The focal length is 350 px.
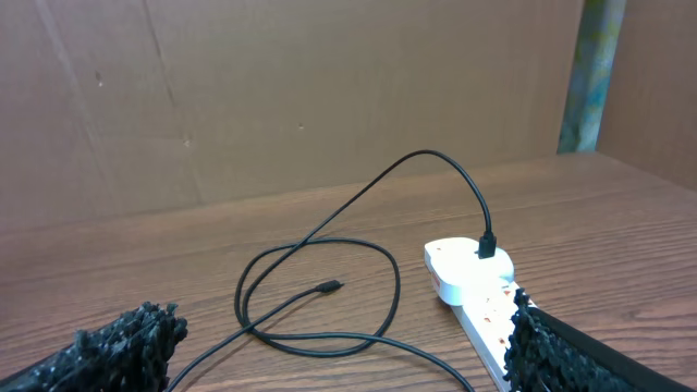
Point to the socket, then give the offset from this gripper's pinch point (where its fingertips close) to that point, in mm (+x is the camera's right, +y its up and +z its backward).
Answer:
(478, 293), offset (116, -51, -211)

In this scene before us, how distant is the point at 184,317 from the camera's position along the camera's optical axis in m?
0.37

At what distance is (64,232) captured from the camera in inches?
23.07

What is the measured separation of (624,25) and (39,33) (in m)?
0.90

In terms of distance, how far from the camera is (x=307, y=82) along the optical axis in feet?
1.87

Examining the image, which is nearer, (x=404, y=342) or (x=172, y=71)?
(x=404, y=342)

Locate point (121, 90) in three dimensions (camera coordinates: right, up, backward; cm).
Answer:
(-34.9, 16.1, -54.6)

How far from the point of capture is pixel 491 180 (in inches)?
23.28

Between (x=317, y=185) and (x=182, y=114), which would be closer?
(x=182, y=114)

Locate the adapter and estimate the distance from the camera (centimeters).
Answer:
[463,270], 30.9 centimeters

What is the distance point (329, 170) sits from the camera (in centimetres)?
63.1

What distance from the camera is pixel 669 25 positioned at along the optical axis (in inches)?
20.01

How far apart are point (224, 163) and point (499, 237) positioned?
0.45m

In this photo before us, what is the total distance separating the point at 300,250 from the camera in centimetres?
46.1

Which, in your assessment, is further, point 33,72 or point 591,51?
point 591,51

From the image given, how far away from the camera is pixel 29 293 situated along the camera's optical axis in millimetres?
439

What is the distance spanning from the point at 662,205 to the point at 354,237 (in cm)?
41.6

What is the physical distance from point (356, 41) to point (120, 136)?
0.41 metres

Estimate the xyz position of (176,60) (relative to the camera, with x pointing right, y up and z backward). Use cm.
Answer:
(-25.7, 20.5, -53.7)
